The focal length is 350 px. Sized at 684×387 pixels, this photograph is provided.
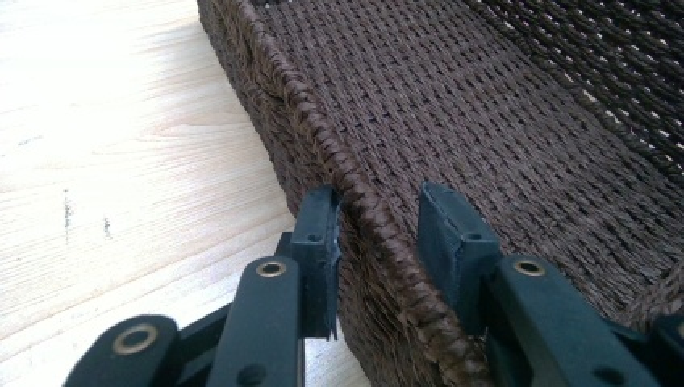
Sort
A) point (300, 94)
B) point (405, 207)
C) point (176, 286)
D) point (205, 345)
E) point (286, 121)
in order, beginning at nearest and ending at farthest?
point (205, 345) < point (300, 94) < point (286, 121) < point (176, 286) < point (405, 207)

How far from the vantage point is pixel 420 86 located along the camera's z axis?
269mm

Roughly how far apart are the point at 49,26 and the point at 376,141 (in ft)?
1.04

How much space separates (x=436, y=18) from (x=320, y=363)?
0.30 metres

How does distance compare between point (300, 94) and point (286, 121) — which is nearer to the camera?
point (300, 94)

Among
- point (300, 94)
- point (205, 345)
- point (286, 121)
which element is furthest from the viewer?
point (286, 121)

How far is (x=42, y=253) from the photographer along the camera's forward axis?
0.20 m

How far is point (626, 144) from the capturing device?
248mm

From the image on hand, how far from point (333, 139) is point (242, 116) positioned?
0.18m

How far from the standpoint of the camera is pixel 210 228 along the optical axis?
210 mm

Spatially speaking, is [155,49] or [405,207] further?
[155,49]

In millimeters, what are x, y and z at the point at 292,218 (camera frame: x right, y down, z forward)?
(-30, 15, 216)

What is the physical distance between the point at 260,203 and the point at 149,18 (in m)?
0.24

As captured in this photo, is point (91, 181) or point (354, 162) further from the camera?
point (91, 181)

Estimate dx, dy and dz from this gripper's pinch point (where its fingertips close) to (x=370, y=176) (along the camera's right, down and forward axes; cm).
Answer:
(0.8, -1.8, 10.9)

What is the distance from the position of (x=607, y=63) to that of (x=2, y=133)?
0.43 m

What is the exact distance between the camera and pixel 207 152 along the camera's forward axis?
9.51 inches

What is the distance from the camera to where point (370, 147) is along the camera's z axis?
0.23m

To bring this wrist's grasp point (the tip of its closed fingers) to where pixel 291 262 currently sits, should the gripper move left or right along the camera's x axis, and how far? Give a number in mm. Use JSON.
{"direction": "left", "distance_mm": 20}

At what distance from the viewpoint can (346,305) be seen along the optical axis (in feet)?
0.51

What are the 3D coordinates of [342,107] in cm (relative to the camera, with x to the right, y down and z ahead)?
(0.0, -6.2, 25.2)

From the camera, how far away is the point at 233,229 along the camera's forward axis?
0.688ft

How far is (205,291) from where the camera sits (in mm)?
188

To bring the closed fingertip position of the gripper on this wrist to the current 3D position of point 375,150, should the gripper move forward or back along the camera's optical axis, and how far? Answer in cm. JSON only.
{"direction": "forward", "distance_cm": 12.0}

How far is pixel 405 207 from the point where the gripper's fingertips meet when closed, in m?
0.10

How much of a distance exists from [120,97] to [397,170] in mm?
219

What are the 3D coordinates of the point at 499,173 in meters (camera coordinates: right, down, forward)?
(0.103, -0.014, 0.230)
